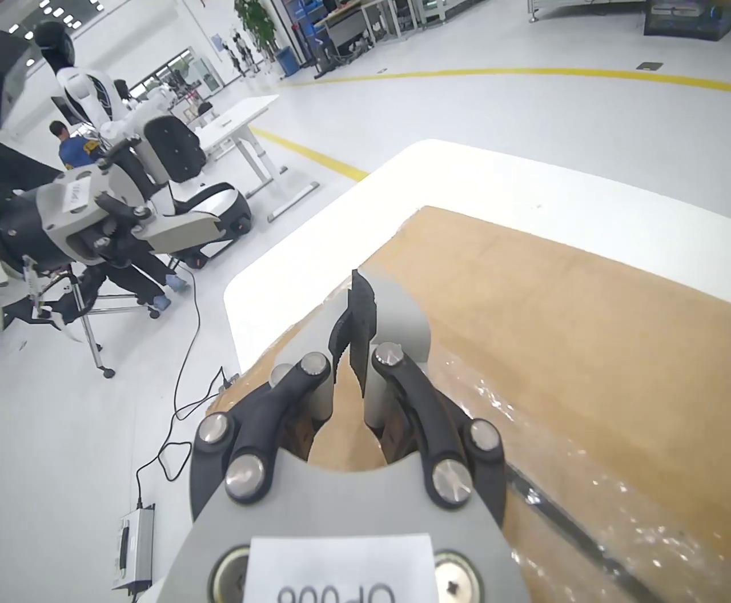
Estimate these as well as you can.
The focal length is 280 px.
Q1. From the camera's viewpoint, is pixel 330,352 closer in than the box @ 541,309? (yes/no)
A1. yes

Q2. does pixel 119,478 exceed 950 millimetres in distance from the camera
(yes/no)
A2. yes

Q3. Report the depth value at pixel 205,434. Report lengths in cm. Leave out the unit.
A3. 6.7

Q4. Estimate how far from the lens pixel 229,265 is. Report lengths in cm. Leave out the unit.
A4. 192.3

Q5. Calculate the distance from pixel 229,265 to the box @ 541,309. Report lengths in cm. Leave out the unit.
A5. 204.4

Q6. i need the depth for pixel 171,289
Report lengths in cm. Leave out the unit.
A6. 209.4

